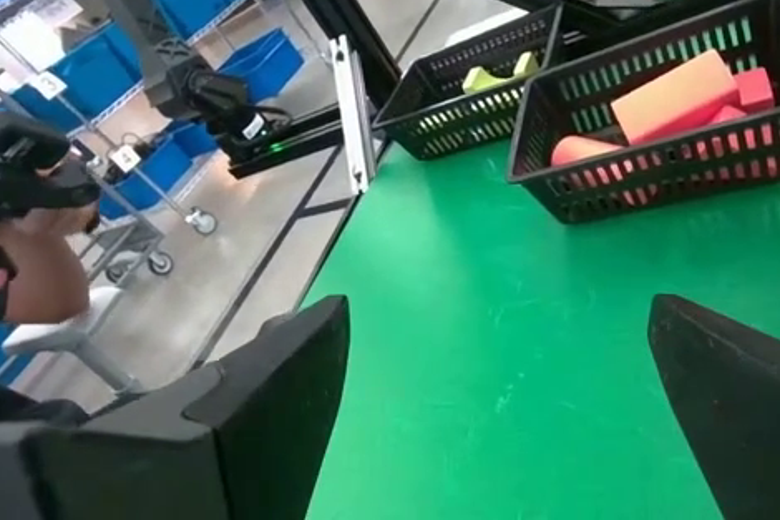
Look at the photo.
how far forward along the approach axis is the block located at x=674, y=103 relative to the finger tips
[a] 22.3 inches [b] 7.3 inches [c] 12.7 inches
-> [b]
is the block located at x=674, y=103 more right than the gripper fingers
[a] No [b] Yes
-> [b]
